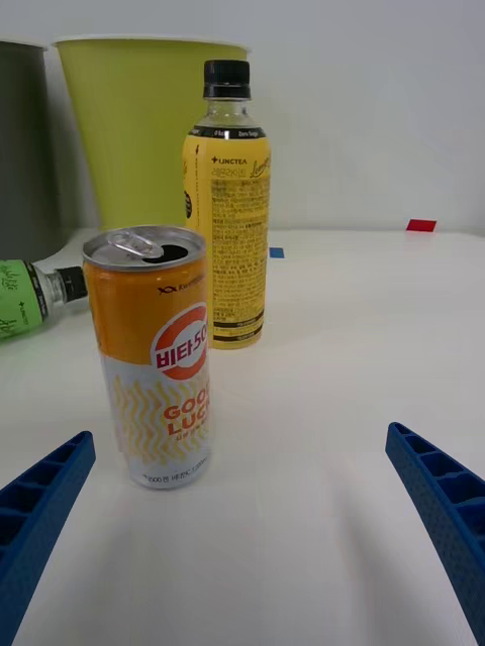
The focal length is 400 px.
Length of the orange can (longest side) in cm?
13.9 cm

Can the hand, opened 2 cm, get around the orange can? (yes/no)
No

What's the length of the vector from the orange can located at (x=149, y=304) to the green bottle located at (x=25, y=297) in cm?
21.9 cm

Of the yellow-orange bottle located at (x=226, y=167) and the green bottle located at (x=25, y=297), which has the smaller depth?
The yellow-orange bottle

